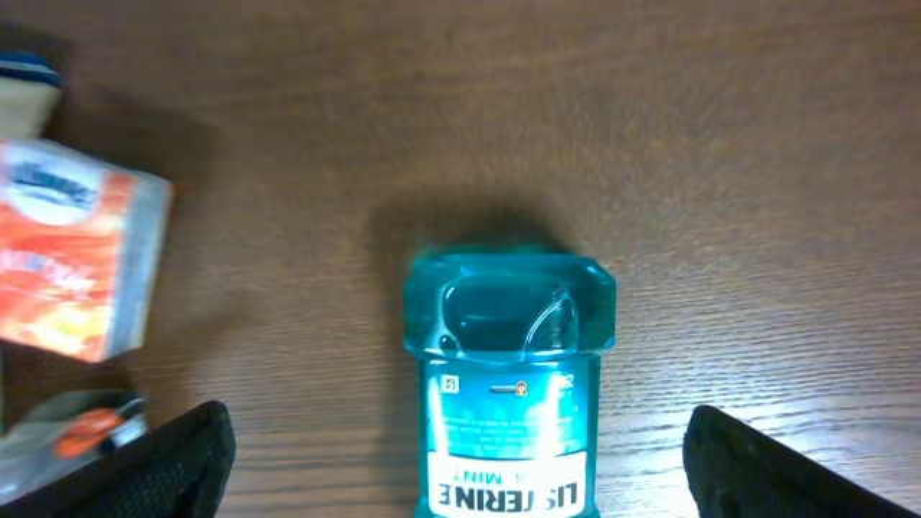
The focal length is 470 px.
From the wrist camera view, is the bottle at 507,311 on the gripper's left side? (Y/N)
N.
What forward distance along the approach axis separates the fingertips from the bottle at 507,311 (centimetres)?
Around 6.5 cm forward.
